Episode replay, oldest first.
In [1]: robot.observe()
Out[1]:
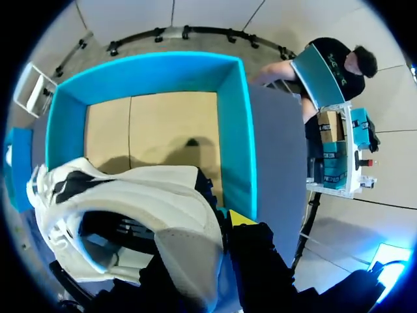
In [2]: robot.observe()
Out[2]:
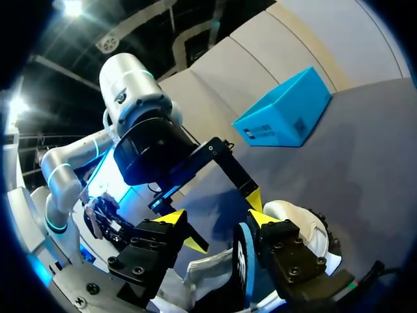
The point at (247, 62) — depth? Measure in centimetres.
~155.5 centimetres
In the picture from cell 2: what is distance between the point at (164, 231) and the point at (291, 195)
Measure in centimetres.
~24.5 centimetres
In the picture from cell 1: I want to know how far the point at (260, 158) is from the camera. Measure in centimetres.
~35.2 centimetres
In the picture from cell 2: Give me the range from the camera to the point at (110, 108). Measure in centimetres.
~14.1 centimetres
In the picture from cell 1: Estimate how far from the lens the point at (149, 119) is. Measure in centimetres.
~27.1 centimetres
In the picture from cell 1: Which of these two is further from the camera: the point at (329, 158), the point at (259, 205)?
the point at (329, 158)
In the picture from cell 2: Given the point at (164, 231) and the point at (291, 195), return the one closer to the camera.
the point at (164, 231)
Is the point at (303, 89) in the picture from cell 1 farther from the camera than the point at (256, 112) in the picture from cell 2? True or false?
true
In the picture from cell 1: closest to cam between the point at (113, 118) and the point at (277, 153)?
the point at (113, 118)
